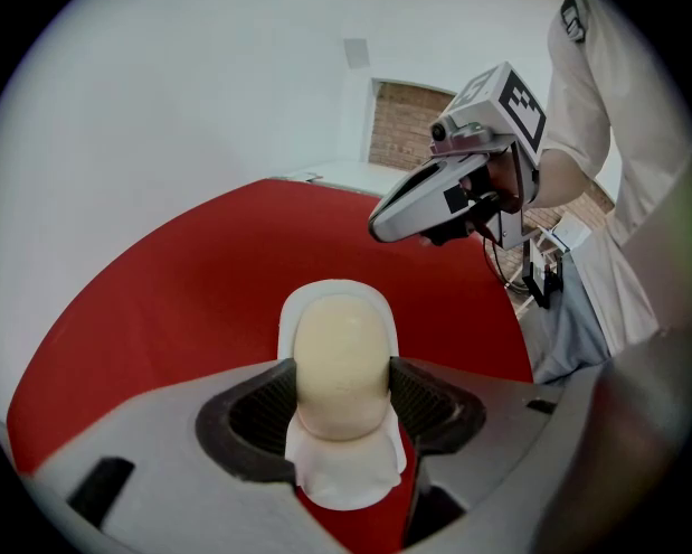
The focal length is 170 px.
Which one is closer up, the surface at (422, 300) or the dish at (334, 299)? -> the dish at (334, 299)
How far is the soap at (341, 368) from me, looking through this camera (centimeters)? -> 8.4 centimeters
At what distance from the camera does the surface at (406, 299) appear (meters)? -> 0.224 meters
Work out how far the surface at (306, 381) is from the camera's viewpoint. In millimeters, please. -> 85 millimeters
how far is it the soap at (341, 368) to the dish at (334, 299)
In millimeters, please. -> 39 millimeters
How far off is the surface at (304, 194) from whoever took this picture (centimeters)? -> 48.9 centimeters
